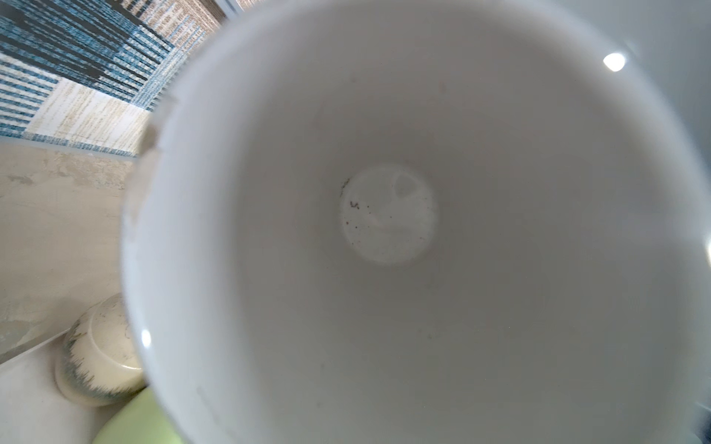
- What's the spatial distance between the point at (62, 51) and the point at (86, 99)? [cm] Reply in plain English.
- Just about 8.6 centimetres.
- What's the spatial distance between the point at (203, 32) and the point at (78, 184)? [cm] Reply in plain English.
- Just about 34.9 centimetres.
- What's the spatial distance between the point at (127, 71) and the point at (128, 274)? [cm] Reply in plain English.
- Just about 59.8 centimetres.
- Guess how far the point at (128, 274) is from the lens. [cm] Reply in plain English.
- I'd estimate 4.8 centimetres.
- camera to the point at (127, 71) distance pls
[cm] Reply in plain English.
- The point at (127, 71) sits about 45.7 centimetres away.
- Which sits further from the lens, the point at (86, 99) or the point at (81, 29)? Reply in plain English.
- The point at (86, 99) is deeper.
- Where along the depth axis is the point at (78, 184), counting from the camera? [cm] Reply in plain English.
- 41.6 centimetres or so.
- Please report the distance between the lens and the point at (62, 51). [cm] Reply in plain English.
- Looks like 37.1 centimetres.
